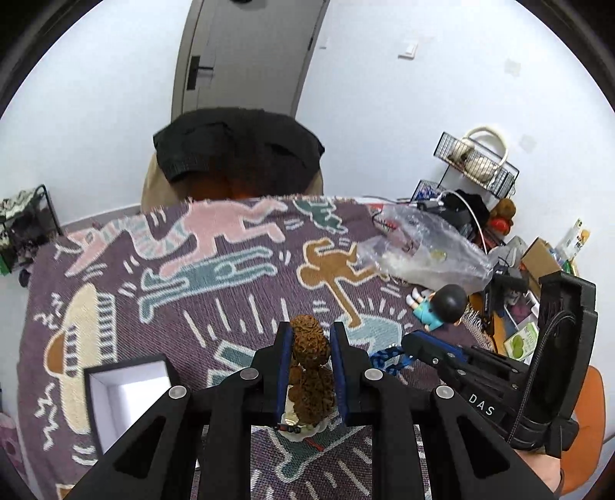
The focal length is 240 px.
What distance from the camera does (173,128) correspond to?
1.528 ft

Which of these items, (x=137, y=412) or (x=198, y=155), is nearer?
(x=137, y=412)

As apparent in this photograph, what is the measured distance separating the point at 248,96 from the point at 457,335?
1681 mm

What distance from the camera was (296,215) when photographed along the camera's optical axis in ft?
1.600

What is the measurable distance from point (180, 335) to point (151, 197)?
16.47 inches

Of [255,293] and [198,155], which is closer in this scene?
[255,293]

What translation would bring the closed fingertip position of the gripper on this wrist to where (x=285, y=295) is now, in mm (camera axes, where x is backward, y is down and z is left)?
(-215, 6, 35)

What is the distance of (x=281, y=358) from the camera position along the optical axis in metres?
0.089

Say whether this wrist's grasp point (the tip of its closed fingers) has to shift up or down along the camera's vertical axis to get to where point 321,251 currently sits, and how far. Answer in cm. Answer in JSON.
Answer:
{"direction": "up", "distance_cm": 6.4}

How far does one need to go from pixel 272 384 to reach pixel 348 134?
4.322 feet

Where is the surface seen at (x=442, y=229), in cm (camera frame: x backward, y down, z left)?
(-42.5, -7.8, -27.0)

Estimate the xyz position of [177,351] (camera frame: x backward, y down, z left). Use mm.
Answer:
(-241, 101, 160)

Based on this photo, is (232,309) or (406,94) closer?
(232,309)

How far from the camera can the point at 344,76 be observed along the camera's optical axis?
100.5 cm

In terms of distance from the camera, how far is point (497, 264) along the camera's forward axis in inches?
16.11

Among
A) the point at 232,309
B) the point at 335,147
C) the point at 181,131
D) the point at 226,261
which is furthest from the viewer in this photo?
the point at 335,147

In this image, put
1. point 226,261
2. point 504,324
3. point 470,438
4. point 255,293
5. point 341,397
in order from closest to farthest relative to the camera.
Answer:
point 470,438
point 341,397
point 255,293
point 226,261
point 504,324

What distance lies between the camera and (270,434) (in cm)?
20.4

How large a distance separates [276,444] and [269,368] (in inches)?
7.43

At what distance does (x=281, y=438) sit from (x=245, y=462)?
0.205 metres

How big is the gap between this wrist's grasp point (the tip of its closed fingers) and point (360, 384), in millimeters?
58

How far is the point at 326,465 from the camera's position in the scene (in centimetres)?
18.9

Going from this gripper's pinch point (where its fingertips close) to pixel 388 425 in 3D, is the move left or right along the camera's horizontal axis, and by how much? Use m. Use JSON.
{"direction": "right", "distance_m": 0.023}

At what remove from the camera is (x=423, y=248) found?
383 millimetres

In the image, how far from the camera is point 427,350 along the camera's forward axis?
0.546 ft

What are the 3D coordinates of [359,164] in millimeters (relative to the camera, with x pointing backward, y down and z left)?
(-1121, -531, -255)

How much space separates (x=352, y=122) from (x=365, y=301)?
1.096m
